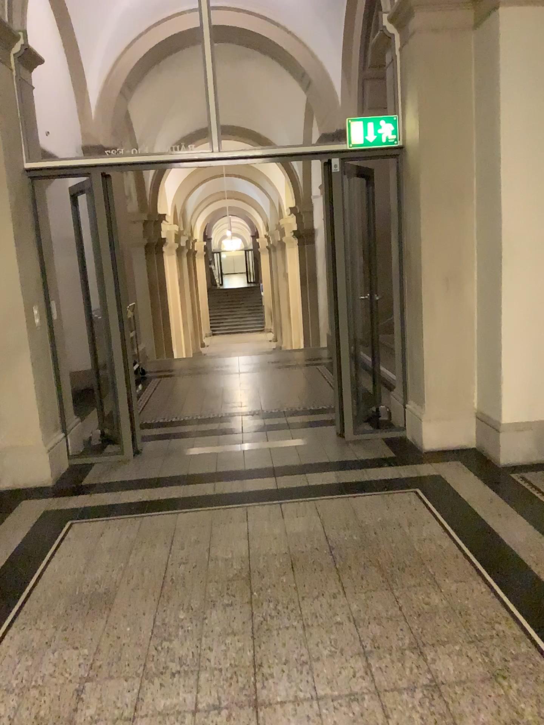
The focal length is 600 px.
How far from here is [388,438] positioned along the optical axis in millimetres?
4648

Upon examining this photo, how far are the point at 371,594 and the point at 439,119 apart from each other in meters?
3.03

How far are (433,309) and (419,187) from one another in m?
0.84

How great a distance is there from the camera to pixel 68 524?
3486 mm

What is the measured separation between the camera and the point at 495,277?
3.79 metres

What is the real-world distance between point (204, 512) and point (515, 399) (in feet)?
6.79

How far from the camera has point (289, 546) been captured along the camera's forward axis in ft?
9.97

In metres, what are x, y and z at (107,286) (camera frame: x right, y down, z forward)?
(-1.21, -0.55, 4.42)

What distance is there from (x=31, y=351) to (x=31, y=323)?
0.63 ft

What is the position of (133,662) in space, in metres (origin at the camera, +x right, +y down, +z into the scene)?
(-0.52, 1.12, 2.22)

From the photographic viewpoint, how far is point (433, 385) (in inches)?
171

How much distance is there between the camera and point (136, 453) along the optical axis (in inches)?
184

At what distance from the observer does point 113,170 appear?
430 cm

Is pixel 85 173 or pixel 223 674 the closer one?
pixel 223 674

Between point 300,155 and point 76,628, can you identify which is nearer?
point 76,628

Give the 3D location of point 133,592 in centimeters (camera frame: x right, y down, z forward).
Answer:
(-63, 104, 270)

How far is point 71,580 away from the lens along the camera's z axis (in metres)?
2.85

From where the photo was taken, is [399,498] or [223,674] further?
[399,498]

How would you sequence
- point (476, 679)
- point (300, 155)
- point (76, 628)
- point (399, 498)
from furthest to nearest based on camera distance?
point (300, 155) → point (399, 498) → point (76, 628) → point (476, 679)

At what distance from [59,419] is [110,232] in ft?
4.99

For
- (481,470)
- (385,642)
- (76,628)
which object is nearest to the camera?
(385,642)

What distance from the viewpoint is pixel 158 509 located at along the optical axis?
3613mm

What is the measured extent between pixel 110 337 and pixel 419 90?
2741 millimetres
